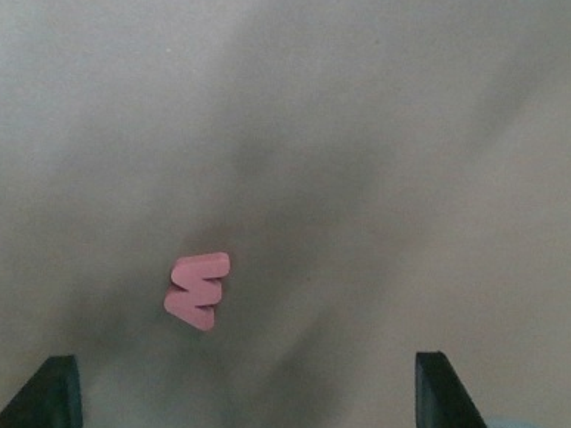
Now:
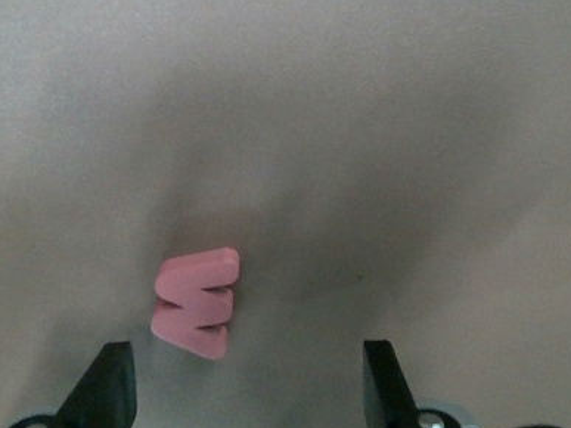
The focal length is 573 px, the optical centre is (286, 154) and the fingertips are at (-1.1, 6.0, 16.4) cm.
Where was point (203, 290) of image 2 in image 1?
[203, 279]
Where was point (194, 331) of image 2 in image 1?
[193, 309]
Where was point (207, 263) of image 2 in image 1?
[208, 261]
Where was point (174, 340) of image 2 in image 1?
[179, 314]
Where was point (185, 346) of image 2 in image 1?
[186, 319]
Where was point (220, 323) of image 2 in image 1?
[211, 304]
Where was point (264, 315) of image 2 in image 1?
[243, 300]
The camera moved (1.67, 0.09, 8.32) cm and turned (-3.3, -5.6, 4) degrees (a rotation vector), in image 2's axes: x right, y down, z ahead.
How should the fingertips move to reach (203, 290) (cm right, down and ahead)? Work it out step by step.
Same point in image 1: (203, 279)
Lens distortion: small
Without the rotation = (203, 279) rotated by (3.3, 5.6, -4) degrees = (268, 247)
Disparity in x = 268 - 203 = 65 px
Pixels from centre = 268 - 286 = -18 px
Depth = (focal length × move right - pixels from centre × move ahead) / disparity = (573 × 1.67 - (-18) × 8.32) / 65 = (956.91 - (-149.76)) / 65 = 1106.67 / 65 = 17.0 cm
Right of the camera = (x - centre x) × depth / focal length = (203 - 286) × 17.0 / 573 = -2.5 cm
Down from the camera = (y - centre y) × depth / focal length = (290 - 154) × 17.0 / 573 = 4.0 cm
From the fingertips = (right, down, depth) - fingertips = (-2.5, 4.0, 17.0) - (-1.1, 6.0, 16.4) = (-1.4, -2.0, 0.6) cm
Between the fingers? no
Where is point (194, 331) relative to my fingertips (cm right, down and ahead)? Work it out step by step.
Same point in image 1: (193, 309)
Lens distortion: small
Without the rotation = (193, 309) rotated by (3.3, 5.6, -4) degrees = (260, 277)
Disparity in x = 260 - 194 = 66 px
Pixels from centre = 260 - 286 = -26 px
Depth = (focal length × move right - pixels from centre × move ahead) / disparity = (573 × 1.67 - (-26) × 8.32) / 66 = (956.91 - (-216.32)) / 66 = 1173.23 / 66 = 17.8 cm
Right of the camera = (x - centre x) × depth / focal length = (194 - 286) × 17.8 / 573 = -2.9 cm
Down from the camera = (y - centre y) × depth / focal length = (331 - 154) × 17.8 / 573 = 5.5 cm
From the fingertips = (right, down, depth) - fingertips = (-2.9, 5.5, 17.8) - (-1.1, 6.0, 16.4) = (-1.8, -0.5, 1.4) cm
Between the fingers? maybe
